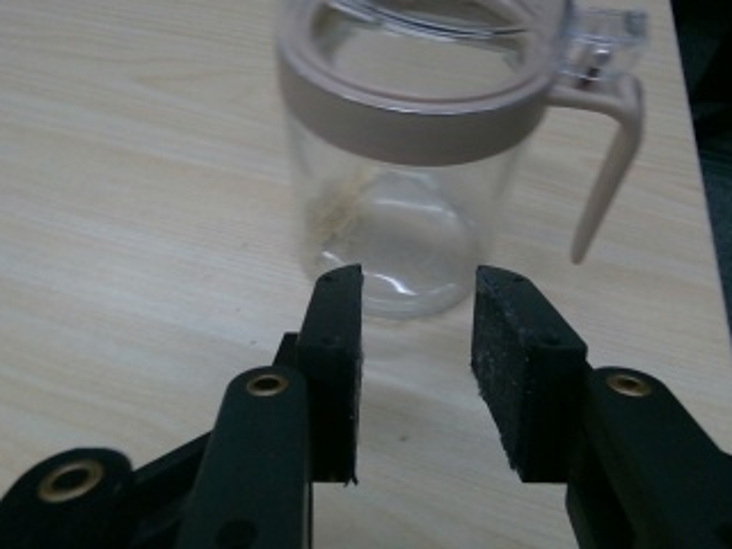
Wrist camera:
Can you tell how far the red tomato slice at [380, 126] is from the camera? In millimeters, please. not found
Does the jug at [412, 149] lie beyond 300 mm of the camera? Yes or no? no
